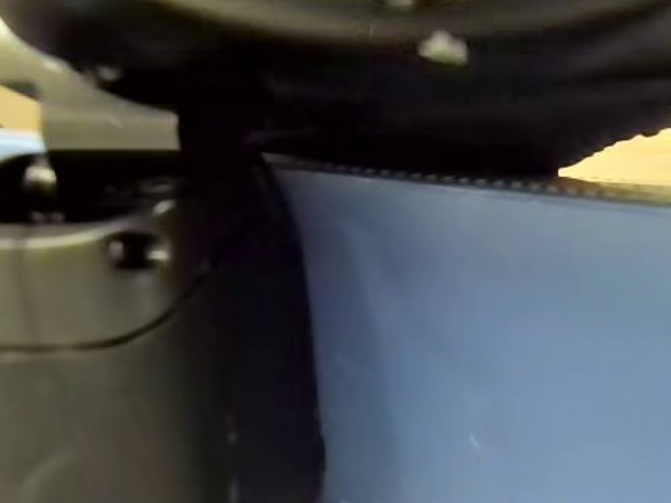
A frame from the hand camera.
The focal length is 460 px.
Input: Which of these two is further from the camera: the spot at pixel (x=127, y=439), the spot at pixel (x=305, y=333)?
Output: The spot at pixel (x=305, y=333)
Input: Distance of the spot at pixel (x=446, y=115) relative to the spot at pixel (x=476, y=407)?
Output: 4.6 centimeters
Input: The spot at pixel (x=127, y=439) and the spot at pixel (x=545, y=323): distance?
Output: 5.7 centimeters
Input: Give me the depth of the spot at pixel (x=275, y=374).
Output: 7.2 centimeters
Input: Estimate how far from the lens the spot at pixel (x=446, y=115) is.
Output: 6.2 centimeters
